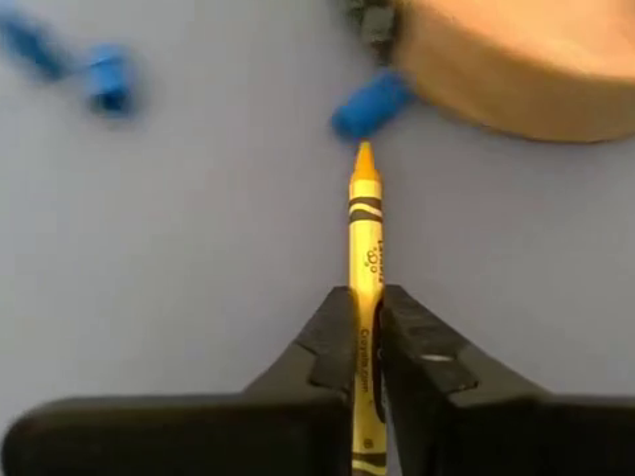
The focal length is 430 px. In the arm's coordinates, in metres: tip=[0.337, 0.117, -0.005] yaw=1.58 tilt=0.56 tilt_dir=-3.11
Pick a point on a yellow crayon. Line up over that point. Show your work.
Yellow crayon: pixel (364, 217)
Going straight down, the gripper lands at: (370, 310)
Error right in the image ≈ -0.002 m
Error up in the image ≈ 0.023 m
Image right, in the arm's axes = (cos(yaw), sin(yaw)) = (cos(1.58), sin(1.58)) = (-0.009, 1.000)
Image up, in the arm's axes = (-sin(yaw), cos(yaw)) = (-1.000, -0.009)
Move = error right × image right + error up × image up = -0.002 × (-0.009, 1.000) + 0.023 × (-1.000, -0.009) = (-0.023, -0.002) m
Target = tip + move = (0.337, 0.117) + (-0.023, -0.002) = (0.314, 0.115) m
Length of the move = √((-0.023)² + (-0.002)²) = 0.023 m
Lined up already (within 0.02 m)? 0.023 ≥ 0.02, so no
